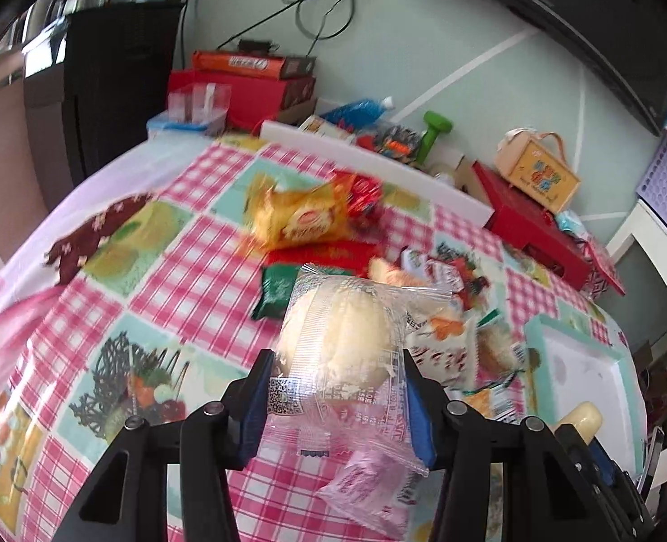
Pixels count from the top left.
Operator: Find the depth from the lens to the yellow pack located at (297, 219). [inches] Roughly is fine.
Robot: 9 inches
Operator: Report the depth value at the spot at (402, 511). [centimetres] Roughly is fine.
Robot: 11 centimetres
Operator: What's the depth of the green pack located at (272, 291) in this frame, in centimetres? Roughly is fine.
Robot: 19 centimetres
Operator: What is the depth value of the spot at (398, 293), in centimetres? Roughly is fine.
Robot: 12 centimetres
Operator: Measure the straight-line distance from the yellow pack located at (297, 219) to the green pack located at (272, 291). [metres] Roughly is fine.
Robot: 0.06 metres
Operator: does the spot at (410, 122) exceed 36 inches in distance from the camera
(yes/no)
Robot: no
